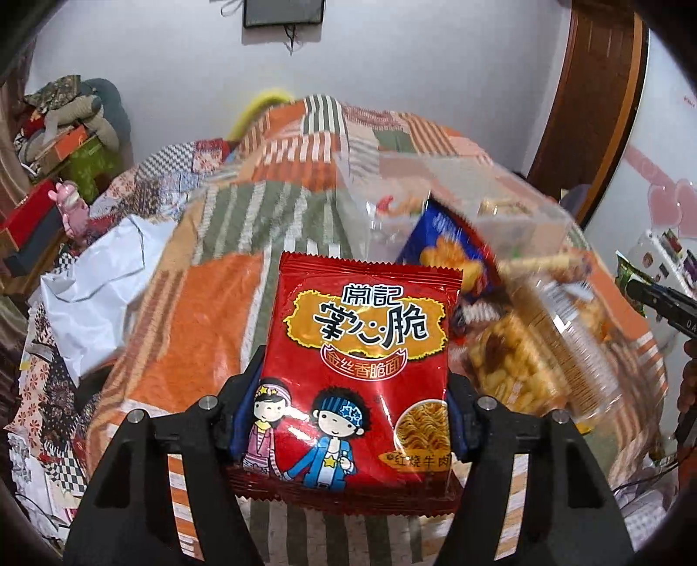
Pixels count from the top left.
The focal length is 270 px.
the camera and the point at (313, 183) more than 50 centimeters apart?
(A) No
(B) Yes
(A) No
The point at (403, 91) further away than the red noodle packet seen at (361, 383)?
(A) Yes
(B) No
(A) Yes
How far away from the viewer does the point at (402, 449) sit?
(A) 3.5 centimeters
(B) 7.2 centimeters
(B) 7.2 centimeters
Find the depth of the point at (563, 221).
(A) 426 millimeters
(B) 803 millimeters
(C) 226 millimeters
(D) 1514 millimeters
(C) 226 millimeters
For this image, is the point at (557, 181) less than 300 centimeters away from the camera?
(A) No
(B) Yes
(B) Yes
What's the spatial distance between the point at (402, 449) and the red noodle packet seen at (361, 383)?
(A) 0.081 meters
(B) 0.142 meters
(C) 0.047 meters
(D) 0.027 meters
(D) 0.027 meters
